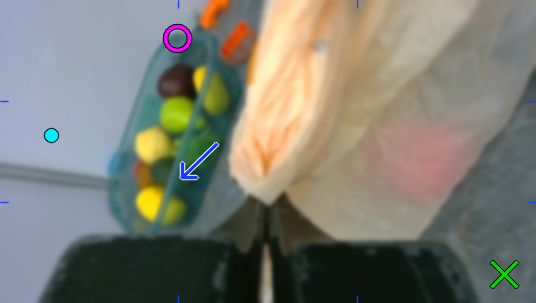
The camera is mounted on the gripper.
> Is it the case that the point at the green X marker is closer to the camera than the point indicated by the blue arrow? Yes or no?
Yes.
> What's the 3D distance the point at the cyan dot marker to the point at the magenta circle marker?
41.6 centimeters.
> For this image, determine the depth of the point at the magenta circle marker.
50.3 centimeters.
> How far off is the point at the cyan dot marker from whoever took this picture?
64.5 centimeters.
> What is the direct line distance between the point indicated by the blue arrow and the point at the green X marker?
39.6 centimeters.
